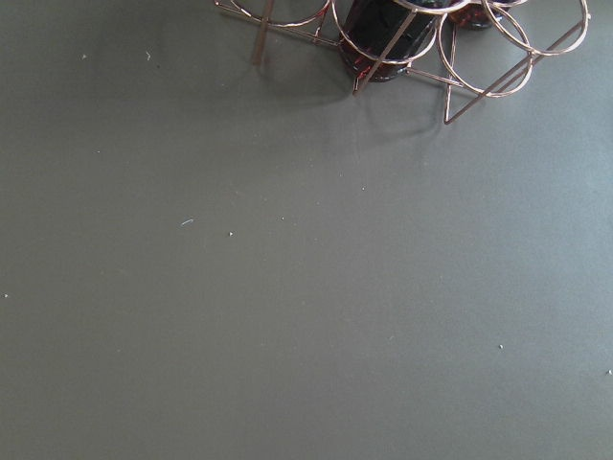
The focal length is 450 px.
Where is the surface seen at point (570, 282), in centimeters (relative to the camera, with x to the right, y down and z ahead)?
(24.2, 4.6, 40.9)

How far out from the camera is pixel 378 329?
356 millimetres

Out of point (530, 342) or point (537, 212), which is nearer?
point (530, 342)

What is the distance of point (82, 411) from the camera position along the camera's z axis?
11.61 inches

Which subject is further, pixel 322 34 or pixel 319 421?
pixel 322 34

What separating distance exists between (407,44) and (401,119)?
0.071 meters

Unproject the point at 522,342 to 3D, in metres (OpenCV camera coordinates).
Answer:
(0.186, 0.095, 0.385)

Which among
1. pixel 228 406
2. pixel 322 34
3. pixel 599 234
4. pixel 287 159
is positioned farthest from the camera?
pixel 599 234

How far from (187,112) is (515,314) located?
32.5 centimetres

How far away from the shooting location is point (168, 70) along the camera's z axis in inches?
13.96

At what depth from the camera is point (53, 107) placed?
0.327 meters

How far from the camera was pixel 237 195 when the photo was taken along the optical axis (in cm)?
34.9

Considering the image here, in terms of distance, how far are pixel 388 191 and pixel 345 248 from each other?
0.065 m

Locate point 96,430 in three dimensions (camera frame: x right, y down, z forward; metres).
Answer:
(-0.140, 0.131, 0.295)

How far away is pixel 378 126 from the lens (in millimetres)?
392

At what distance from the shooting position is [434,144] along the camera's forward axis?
402 mm

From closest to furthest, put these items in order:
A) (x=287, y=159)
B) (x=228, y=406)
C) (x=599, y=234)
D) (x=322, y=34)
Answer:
1. (x=228, y=406)
2. (x=287, y=159)
3. (x=322, y=34)
4. (x=599, y=234)

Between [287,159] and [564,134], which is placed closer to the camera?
[287,159]

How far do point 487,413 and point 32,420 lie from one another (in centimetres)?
33.6

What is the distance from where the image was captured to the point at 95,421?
295 mm

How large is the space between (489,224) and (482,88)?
13.4cm

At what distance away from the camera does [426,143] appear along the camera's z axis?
0.401 meters

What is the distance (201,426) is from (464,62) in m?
0.392
